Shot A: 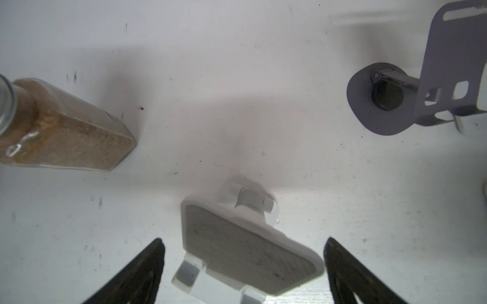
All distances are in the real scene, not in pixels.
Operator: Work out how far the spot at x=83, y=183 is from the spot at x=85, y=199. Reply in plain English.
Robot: The spot at x=83, y=183 and the spot at x=85, y=199 are 1.8 cm apart.
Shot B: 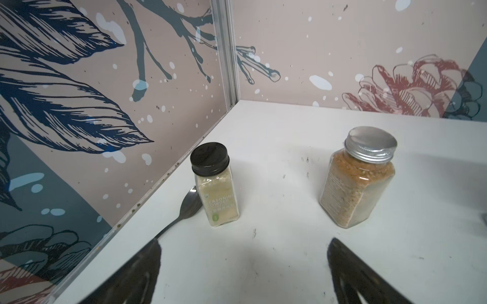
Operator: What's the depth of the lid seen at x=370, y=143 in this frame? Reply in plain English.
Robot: The range from the camera to the lid seen at x=370, y=143 is 16.5 cm.
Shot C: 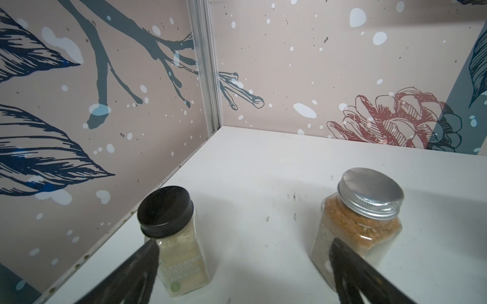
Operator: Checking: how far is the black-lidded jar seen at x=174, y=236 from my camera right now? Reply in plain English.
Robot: By my estimate, the black-lidded jar seen at x=174, y=236 is 13.9 cm from the camera.
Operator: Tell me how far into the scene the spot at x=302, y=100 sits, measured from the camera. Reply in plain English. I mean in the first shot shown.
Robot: The camera depth at the spot at x=302, y=100 is 20.7 cm.
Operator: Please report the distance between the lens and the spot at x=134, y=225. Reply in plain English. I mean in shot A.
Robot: In camera coordinates, the spot at x=134, y=225 has a depth of 18.7 cm.
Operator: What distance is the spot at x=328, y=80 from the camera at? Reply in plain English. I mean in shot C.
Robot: In camera coordinates, the spot at x=328, y=80 has a depth of 41.9 cm.
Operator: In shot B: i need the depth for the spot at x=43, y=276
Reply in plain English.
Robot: The distance between the camera and the spot at x=43, y=276 comes out to 23.2 cm.
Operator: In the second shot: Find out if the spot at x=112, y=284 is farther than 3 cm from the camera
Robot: yep
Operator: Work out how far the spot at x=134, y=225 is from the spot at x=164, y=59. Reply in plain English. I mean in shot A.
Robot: The distance of the spot at x=134, y=225 from the spot at x=164, y=59 is about 19.0 cm.
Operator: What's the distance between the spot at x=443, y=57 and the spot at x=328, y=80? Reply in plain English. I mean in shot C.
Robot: The Euclidean distance from the spot at x=443, y=57 to the spot at x=328, y=80 measures 20.4 cm.
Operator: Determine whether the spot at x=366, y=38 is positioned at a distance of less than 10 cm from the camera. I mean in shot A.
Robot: nope
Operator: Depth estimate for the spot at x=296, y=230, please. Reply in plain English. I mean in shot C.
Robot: Along the camera's viewing axis, the spot at x=296, y=230 is 23.3 cm out.
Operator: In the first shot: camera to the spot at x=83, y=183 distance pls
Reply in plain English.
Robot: The estimated depth of the spot at x=83, y=183 from the camera is 19.6 cm.
